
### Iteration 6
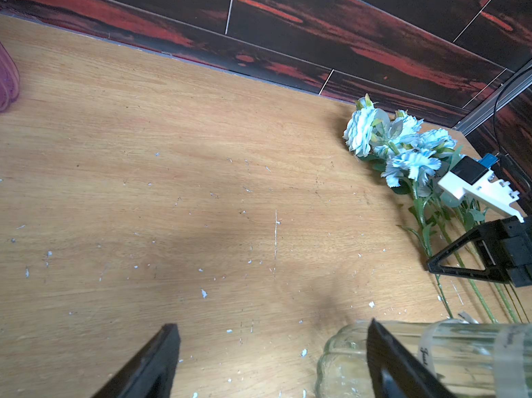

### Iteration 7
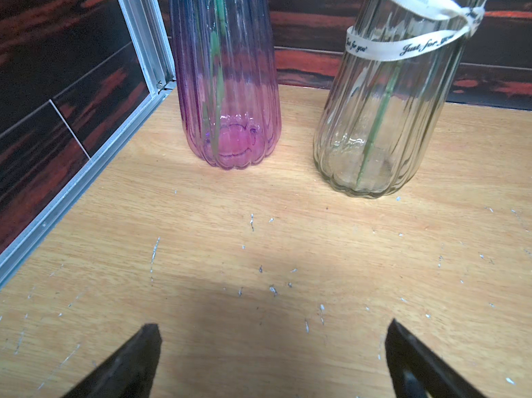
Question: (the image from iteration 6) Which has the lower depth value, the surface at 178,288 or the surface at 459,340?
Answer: The surface at 459,340, by the look of it.

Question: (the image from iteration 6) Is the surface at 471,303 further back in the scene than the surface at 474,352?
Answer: yes

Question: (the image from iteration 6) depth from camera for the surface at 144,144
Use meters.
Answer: Maybe 0.274 metres.

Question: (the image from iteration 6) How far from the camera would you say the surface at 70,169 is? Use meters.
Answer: The depth is 0.229 metres.

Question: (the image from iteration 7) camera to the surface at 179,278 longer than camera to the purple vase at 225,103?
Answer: no

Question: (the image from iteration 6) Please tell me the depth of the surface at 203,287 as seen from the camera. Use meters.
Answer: It's 0.212 metres away.

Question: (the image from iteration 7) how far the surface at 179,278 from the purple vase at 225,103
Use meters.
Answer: Somewhere around 0.146 metres.

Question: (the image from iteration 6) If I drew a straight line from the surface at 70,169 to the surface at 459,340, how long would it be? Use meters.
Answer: Approximately 0.331 metres.

